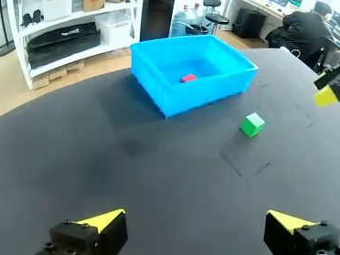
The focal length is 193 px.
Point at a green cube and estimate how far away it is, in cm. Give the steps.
Location: (251, 124)
Edges: (244, 134), (259, 116)
Size in pixels = √((259 - 244)² + (134 - 116)²) = 23 px
Actual size ≈ 4.3 cm
Depth = focal length × actual size / size in pixels = 193 × 4.3 / 23 = 36.1 cm
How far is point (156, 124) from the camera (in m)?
0.321
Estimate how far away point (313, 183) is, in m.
0.316
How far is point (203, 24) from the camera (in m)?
2.018
